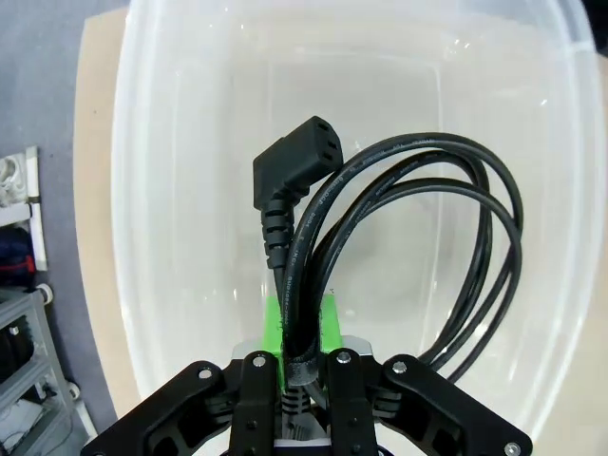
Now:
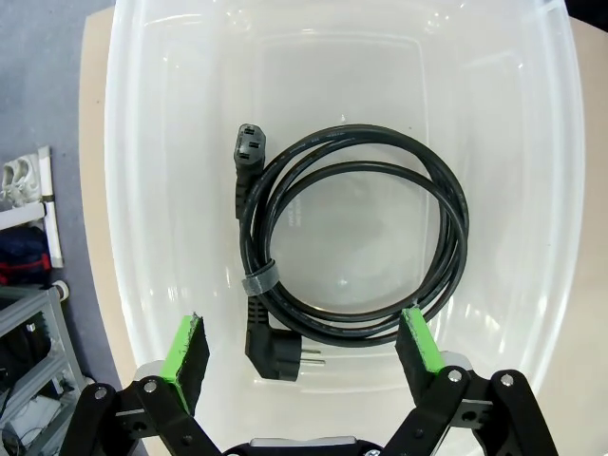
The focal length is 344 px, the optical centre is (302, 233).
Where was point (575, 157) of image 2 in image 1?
[593, 198]
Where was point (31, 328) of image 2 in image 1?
[14, 331]
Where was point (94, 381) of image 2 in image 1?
[78, 386]
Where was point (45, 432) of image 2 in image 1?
[27, 437]
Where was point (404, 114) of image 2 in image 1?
hidden
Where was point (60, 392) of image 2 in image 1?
[42, 397]
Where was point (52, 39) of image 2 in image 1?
[45, 36]
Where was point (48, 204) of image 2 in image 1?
[34, 206]
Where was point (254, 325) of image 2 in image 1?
hidden
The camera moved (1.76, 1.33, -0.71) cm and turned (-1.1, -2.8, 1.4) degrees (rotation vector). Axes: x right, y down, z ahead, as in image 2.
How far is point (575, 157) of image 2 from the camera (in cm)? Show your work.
Same point in image 1: (593, 198)
Lens distortion: too large to triangulate
Depth by eye ≈ 12.3 cm
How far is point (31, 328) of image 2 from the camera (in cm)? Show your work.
Same point in image 1: (14, 331)
Lens distortion: too large to triangulate
Depth by eye ≈ 102.6 cm
